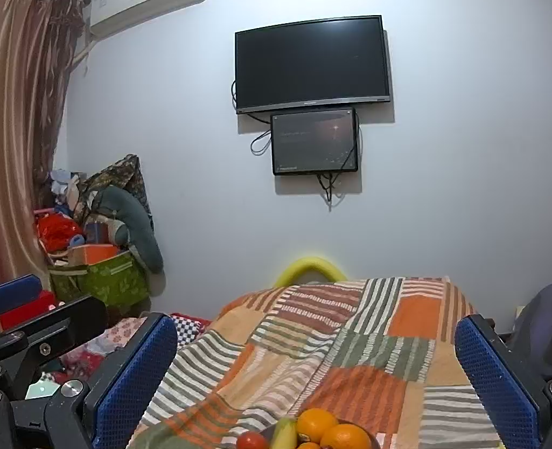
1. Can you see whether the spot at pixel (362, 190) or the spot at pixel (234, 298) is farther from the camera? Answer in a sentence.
Of the spot at pixel (362, 190) and the spot at pixel (234, 298), the more distant from the viewpoint is the spot at pixel (234, 298).
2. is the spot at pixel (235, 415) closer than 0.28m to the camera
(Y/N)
N
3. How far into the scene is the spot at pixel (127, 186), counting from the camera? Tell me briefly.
The spot at pixel (127, 186) sits 1.7m from the camera.
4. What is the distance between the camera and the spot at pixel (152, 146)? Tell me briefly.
The spot at pixel (152, 146) is at a depth of 1.8m.
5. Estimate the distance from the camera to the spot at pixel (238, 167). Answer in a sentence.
The distance from the camera to the spot at pixel (238, 167) is 1.6m.
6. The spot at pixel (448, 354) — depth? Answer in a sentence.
The camera is separated from the spot at pixel (448, 354) by 0.6m.
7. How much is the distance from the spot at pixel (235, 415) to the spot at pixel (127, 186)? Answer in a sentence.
The Euclidean distance from the spot at pixel (235, 415) to the spot at pixel (127, 186) measures 1.5m.
